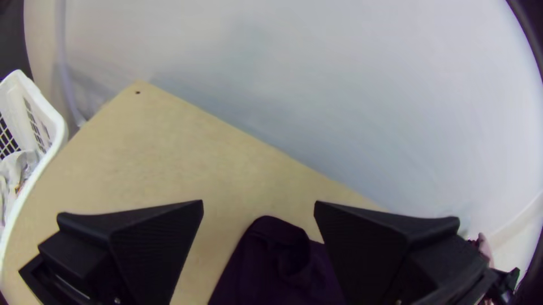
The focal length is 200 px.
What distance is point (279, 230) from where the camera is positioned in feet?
0.590

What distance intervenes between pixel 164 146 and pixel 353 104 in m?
0.259

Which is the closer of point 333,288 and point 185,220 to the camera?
point 185,220

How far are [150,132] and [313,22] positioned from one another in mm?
240

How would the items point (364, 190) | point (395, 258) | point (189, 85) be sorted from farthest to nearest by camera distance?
1. point (364, 190)
2. point (189, 85)
3. point (395, 258)

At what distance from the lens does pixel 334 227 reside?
0.086 m

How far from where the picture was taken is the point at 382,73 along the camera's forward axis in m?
0.202

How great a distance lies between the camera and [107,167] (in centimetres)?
16.9

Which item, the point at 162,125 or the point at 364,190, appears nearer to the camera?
the point at 162,125

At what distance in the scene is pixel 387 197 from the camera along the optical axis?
0.360m

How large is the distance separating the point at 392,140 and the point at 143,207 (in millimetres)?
360

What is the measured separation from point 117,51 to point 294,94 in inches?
13.81

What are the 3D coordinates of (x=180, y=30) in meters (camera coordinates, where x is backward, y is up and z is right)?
(-0.229, 0.187, -0.115)

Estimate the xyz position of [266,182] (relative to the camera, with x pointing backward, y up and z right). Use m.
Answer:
(-0.242, -0.032, 0.011)

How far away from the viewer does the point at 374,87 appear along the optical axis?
0.221m

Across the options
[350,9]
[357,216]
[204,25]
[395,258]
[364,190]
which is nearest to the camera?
[395,258]

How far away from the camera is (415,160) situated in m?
0.275

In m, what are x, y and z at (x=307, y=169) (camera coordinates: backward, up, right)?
(-0.283, -0.020, 0.074)

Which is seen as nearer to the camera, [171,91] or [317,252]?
[317,252]

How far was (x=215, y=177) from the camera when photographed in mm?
219

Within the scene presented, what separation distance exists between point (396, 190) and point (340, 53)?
1.019 ft

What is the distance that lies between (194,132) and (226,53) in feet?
0.395

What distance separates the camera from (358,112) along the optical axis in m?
0.255
